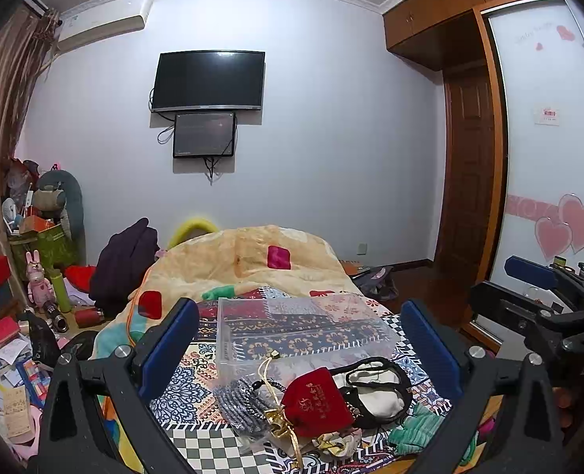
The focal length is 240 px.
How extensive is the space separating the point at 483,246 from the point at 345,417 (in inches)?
80.97

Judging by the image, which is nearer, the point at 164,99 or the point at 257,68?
the point at 164,99

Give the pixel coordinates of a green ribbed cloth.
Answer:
(415, 430)

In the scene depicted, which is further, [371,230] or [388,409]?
[371,230]

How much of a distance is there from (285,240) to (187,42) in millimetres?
1555

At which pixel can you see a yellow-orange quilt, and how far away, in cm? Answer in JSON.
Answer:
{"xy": [241, 260], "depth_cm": 80.6}

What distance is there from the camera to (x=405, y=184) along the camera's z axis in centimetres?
193.5

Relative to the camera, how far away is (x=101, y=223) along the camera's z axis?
1.33 meters

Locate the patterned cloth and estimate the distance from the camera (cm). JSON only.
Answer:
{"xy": [189, 390], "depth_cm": 26.5}

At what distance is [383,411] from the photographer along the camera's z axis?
0.712ft

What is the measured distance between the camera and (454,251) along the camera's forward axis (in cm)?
191.2

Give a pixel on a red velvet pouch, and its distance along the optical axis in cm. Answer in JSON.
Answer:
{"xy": [318, 400], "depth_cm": 20.8}

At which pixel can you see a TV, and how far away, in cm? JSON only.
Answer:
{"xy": [209, 81], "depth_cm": 123.9}

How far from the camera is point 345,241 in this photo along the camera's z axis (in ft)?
6.26

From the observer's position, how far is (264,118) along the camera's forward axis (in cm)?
148.0

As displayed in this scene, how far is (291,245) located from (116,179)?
1.31 m

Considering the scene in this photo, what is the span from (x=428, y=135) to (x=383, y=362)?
2.28m

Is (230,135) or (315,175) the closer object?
(230,135)

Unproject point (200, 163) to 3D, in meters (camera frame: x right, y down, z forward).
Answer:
(-0.598, -0.472, 1.446)

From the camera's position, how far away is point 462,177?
1.75 m

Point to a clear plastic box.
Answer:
[300,331]

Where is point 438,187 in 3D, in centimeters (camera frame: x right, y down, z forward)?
(143.5, -48.0, 204.1)

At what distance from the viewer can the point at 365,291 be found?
153.4 cm
